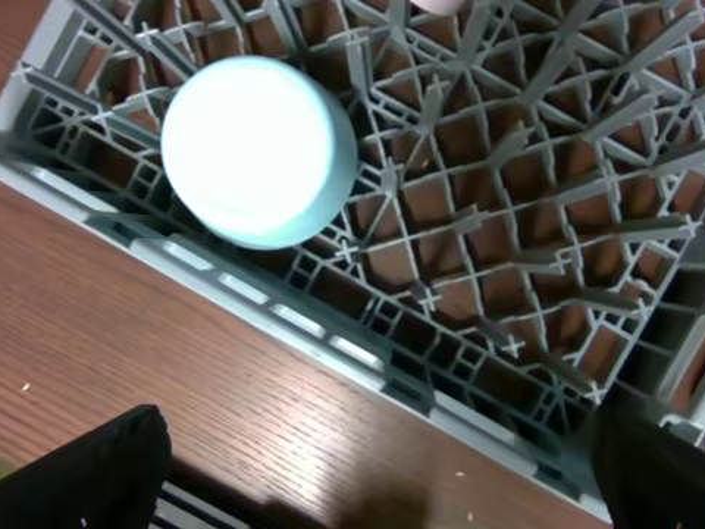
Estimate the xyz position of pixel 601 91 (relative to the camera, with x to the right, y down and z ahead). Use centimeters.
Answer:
(17.9, -12.4, 33.3)

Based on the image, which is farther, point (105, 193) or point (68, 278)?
point (68, 278)

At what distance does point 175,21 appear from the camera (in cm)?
36.1

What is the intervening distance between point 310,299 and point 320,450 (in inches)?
4.62

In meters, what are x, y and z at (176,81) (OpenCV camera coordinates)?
(-0.129, -0.135, 0.358)

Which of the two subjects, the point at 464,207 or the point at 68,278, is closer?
the point at 464,207

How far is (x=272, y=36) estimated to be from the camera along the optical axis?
0.35 metres

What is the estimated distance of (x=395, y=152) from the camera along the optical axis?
13.63 inches

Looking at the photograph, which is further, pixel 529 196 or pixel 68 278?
pixel 68 278

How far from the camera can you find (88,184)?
339 millimetres

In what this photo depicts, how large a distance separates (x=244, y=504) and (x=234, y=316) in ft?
0.47

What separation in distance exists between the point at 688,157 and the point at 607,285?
0.323ft

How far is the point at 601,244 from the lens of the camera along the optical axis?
0.34m

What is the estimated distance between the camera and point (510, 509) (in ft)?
1.15

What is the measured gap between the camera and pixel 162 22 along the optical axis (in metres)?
0.36

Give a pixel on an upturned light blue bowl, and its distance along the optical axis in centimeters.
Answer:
(257, 152), 26.7 centimeters

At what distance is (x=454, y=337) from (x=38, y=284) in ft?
1.05

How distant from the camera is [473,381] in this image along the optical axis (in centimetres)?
34.5
